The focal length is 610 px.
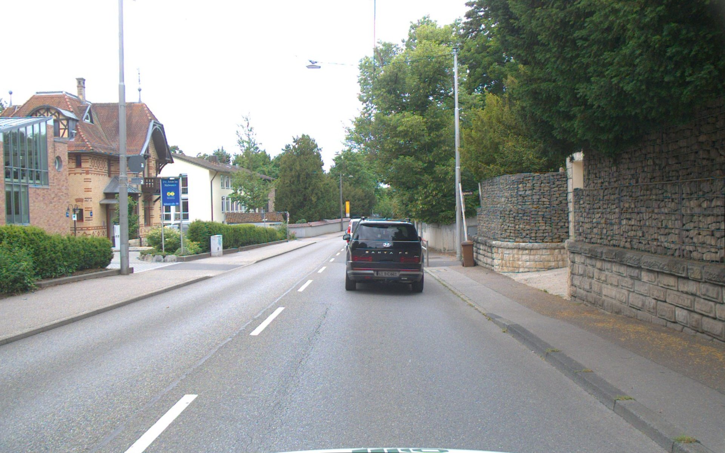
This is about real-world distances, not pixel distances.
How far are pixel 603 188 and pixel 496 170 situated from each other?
9858 mm

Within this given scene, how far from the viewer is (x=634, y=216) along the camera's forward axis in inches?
390

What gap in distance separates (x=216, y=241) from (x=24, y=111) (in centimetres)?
2165

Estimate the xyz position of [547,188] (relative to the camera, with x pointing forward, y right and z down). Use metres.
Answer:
(18.39, 5.40, -1.00)

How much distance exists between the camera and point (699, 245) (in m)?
7.95

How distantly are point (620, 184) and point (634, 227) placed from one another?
96 cm

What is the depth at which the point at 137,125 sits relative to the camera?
47132 mm

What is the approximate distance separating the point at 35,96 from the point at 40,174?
1084 cm

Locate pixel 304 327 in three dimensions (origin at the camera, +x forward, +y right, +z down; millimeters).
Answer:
(9241, -974, 1513)

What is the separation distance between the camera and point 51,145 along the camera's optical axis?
120 feet

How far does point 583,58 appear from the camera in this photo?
7.53 m

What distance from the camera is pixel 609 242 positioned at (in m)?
10.9

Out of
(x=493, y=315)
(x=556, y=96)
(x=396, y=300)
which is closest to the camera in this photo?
(x=556, y=96)

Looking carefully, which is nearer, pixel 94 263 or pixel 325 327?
pixel 325 327

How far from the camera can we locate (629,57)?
647 cm

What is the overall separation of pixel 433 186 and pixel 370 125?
4967 mm

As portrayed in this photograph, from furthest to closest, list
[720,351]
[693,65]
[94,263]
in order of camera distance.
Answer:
1. [94,263]
2. [720,351]
3. [693,65]

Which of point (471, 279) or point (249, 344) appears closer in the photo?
point (249, 344)

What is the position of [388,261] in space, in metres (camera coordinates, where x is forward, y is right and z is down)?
(13.74, 0.45, 0.83)

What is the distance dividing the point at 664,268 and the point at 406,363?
4.10m

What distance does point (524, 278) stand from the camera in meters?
17.1

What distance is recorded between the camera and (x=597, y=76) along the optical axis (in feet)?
24.8

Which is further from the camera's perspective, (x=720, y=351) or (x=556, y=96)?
(x=556, y=96)
